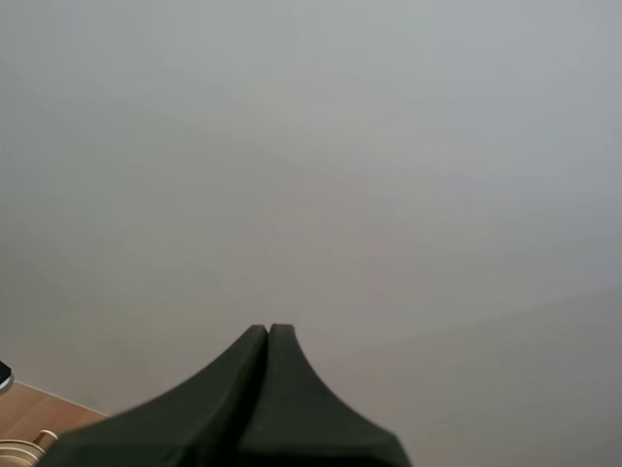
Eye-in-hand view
how about the spot at pixel (466, 169), is it farther than 70 cm from the camera
(yes/no) No.
Measure the spot at pixel (466, 169) to the spot at pixel (390, 99), straight line. 10.1 cm.
Length of the straight line joining the spot at pixel (297, 268) and the spot at pixel (510, 284)? 23.9 cm.
What's the z-distance of the spot at pixel (297, 268) from the camera? 45.7 cm.
Is the spot at pixel (510, 284) or is the spot at pixel (509, 51) the farther one from the camera? The spot at pixel (510, 284).
How far is the spot at pixel (91, 412) from where the picture was taken? 67.8 cm.
What's the camera's distance to the spot at pixel (569, 95)? 32.5 cm.
Give me the range from the camera to the spot at pixel (390, 99). 35.6 cm.
